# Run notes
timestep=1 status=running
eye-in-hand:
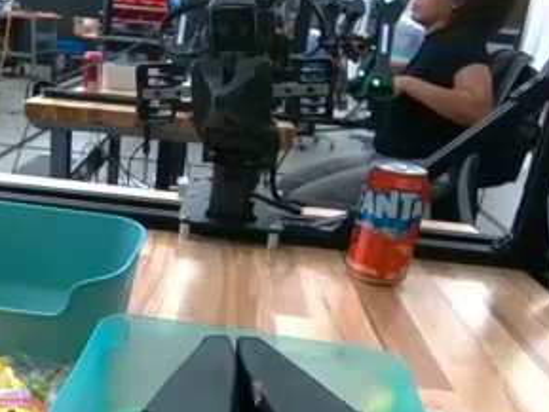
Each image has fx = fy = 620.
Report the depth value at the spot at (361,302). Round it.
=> It's about 0.6 m away.
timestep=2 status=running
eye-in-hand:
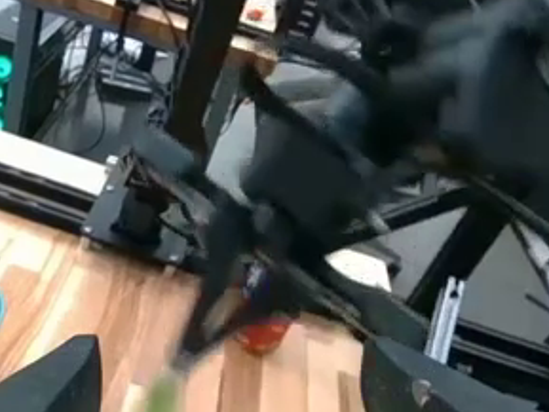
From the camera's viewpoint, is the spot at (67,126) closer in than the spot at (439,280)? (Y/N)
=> N
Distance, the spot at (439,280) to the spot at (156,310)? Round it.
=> 0.3 m or so.
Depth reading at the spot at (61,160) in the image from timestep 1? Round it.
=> Roughly 1.9 m from the viewpoint.
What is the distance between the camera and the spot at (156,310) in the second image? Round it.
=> It's roughly 0.7 m from the lens.
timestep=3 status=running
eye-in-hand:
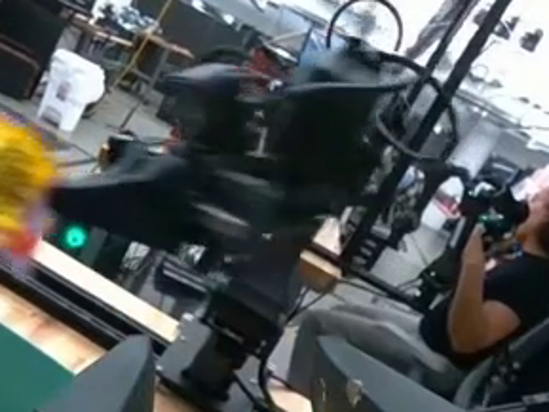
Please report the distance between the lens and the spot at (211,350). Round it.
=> It's about 0.7 m away.
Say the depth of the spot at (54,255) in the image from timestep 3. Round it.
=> Maybe 0.9 m.
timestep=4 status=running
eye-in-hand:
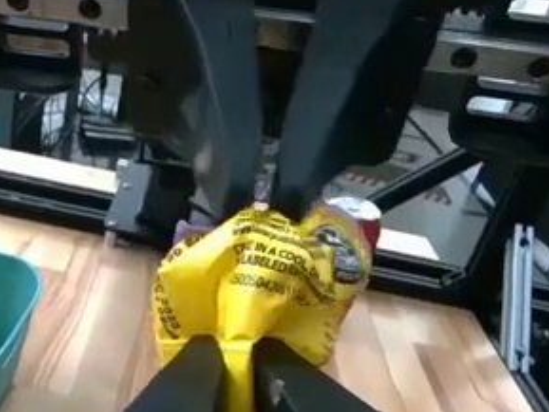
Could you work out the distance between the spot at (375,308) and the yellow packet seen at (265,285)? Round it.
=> 0.6 m or so.
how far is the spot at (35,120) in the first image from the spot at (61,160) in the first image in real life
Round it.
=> Close to 0.2 m.
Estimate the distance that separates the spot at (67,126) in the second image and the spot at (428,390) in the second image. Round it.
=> About 2.6 m.
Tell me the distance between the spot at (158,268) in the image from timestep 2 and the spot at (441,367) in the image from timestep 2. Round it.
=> ~0.7 m
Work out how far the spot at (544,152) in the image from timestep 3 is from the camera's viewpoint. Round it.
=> It's 5.1 m away.
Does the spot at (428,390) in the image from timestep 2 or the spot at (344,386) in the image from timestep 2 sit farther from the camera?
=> The spot at (344,386) in the image from timestep 2 is further away.
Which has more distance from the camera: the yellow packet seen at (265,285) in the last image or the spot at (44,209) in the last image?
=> The spot at (44,209) in the last image is deeper.
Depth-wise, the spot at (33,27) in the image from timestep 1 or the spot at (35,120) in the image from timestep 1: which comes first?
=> The spot at (35,120) in the image from timestep 1 is nearer.
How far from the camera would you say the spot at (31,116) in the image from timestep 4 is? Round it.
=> It's about 2.0 m away.
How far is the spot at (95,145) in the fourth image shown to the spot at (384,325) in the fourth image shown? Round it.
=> About 2.3 m.
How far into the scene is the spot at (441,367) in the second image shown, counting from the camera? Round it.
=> Approximately 0.1 m.
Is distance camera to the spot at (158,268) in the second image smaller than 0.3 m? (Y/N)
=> N
